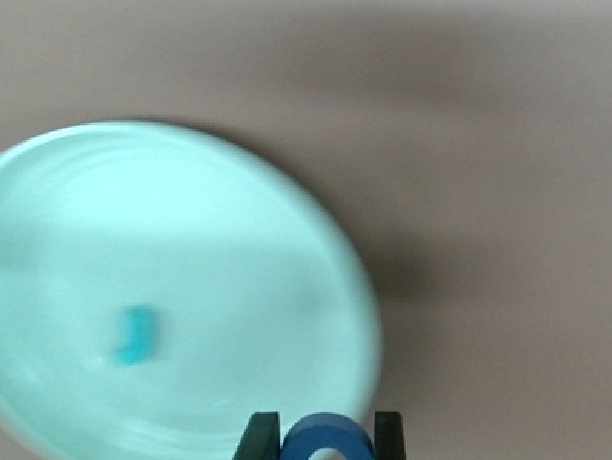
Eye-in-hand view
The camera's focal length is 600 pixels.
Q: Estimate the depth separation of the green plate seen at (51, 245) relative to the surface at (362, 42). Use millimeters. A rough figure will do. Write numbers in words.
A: fifty-eight millimetres
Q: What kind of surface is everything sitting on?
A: A plain, greyish-brown surface
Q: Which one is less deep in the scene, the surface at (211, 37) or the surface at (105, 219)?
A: the surface at (211, 37)
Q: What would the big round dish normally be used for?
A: Serving or holding food
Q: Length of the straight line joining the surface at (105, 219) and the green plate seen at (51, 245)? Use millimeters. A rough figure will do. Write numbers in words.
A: thirty-two millimetres
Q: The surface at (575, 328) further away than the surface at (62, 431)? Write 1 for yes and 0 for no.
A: 0
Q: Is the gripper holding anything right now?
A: It seems to have a blue, curved object between its dark jaws.
